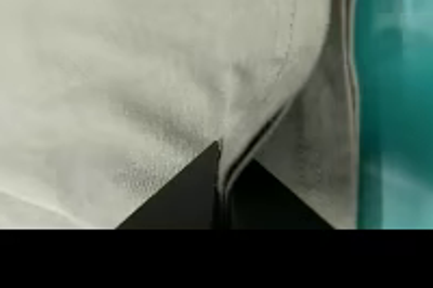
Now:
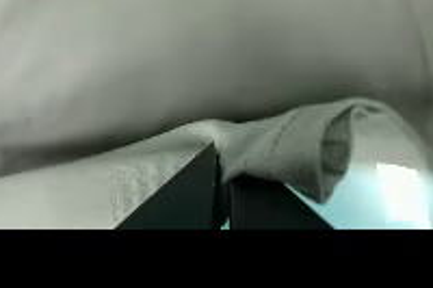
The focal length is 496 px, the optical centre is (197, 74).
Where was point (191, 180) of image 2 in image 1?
on the gripper
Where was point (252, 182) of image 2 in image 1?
on the gripper
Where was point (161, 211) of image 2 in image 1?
on the gripper
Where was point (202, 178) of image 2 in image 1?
on the gripper
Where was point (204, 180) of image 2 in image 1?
on the gripper
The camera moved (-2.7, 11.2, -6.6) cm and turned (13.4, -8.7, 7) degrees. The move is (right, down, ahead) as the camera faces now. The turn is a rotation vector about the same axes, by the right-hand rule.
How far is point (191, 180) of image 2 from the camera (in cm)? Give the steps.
Same point in image 1: it moves with the camera, so can't triangulate
Estimated depth ≈ 13.2 cm
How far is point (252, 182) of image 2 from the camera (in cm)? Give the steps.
Same point in image 1: it moves with the camera, so can't triangulate
Estimated depth ≈ 13.0 cm
